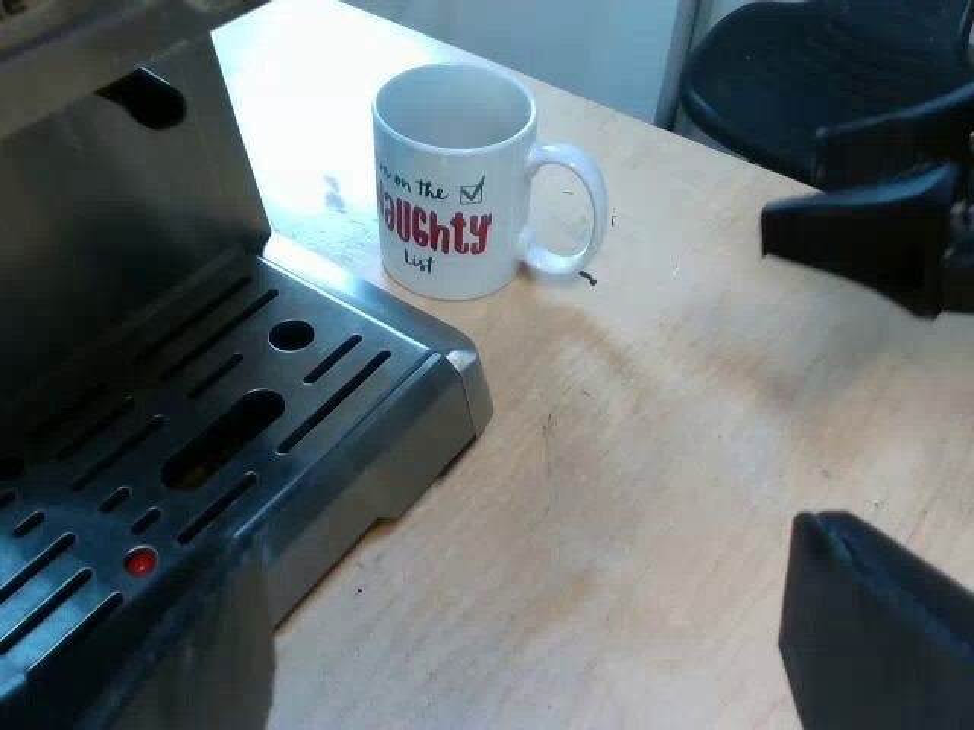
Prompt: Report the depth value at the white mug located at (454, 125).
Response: 49.1 cm or so.

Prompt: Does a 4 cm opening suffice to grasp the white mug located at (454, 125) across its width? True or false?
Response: false

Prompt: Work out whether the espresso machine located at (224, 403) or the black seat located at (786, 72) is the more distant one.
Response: The black seat.

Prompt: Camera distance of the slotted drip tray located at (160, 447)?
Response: About 34.5 cm.

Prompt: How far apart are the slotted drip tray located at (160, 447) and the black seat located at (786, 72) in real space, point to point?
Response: That's roughly 93.7 cm.

